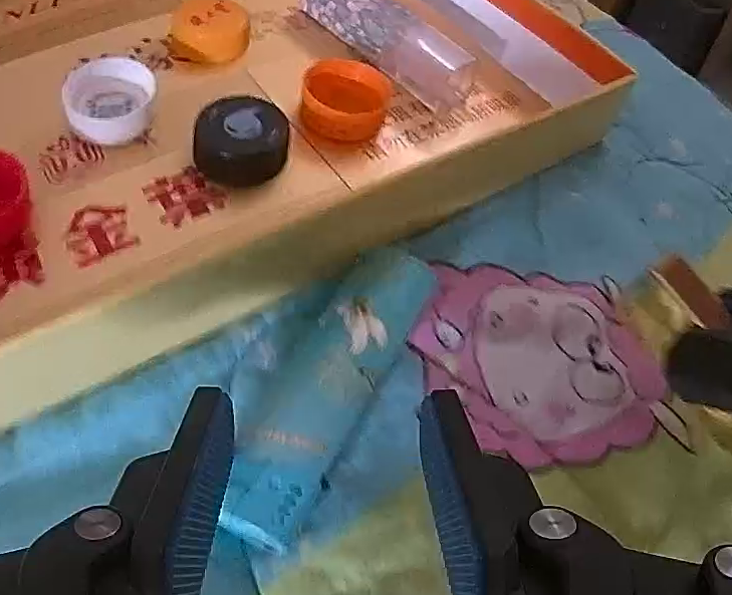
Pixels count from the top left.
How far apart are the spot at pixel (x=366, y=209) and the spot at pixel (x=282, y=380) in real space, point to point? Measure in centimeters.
Straight line: 4.7 centimeters.
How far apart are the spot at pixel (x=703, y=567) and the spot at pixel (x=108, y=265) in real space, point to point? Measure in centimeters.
Straight line: 15.2 centimeters.
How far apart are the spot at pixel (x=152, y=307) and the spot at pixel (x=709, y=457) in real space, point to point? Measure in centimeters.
Straight line: 15.5 centimeters.
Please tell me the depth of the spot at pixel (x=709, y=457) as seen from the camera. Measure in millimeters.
It's 157 millimeters away.
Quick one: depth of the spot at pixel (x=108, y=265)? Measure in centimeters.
15.7 centimeters from the camera.
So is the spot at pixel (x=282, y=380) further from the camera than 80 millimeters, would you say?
yes
